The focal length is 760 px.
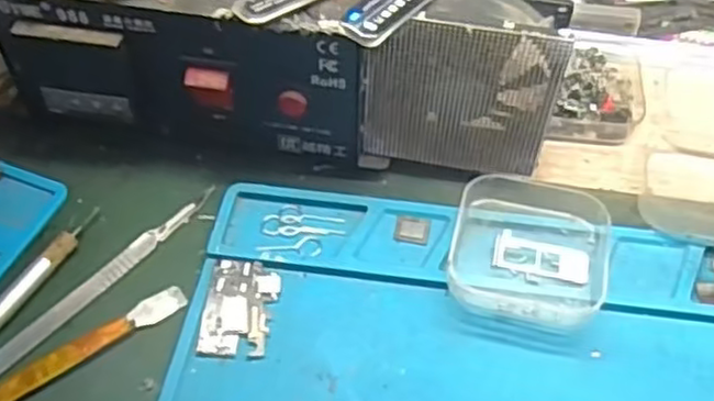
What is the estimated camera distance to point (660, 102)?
0.383 m

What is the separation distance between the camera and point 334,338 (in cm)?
30.6

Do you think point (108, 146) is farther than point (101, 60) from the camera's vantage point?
Yes

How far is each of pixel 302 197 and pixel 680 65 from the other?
21.0 centimetres

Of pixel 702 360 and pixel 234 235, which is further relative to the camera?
pixel 234 235

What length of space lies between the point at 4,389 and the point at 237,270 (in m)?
0.099

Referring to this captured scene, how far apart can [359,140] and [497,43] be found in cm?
8.1

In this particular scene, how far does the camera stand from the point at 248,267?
1.059 ft

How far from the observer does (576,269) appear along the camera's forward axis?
12.51 inches

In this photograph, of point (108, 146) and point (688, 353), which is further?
point (108, 146)

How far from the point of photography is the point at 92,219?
34.3 centimetres

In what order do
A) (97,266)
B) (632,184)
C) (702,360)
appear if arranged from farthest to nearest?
(632,184), (97,266), (702,360)

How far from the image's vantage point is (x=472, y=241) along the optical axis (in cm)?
32.6

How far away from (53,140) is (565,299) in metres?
0.253

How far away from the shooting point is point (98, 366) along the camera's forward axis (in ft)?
0.981

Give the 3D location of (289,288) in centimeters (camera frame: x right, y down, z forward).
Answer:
(-2.8, 3.7, 32.0)

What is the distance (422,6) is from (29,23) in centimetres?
16.2

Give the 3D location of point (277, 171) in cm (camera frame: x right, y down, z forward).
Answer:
(-3.8, -1.4, 36.1)

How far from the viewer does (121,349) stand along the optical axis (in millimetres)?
304

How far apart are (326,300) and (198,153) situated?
102 millimetres

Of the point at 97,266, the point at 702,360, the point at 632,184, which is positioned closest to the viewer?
the point at 702,360

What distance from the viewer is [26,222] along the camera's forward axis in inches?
13.39

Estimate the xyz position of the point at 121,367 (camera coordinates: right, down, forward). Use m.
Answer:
(-0.092, 0.065, 0.298)
